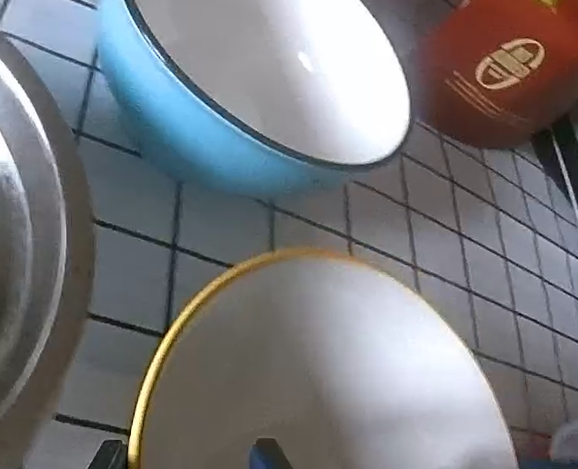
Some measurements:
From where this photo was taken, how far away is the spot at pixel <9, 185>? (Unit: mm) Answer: About 182 mm from the camera.
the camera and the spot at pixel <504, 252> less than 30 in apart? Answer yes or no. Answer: Yes.
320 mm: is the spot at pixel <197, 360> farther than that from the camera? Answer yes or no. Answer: No.
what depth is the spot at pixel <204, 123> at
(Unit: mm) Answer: Close to 214 mm.
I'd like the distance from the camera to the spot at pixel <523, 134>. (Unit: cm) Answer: I'd say 47.0 cm.
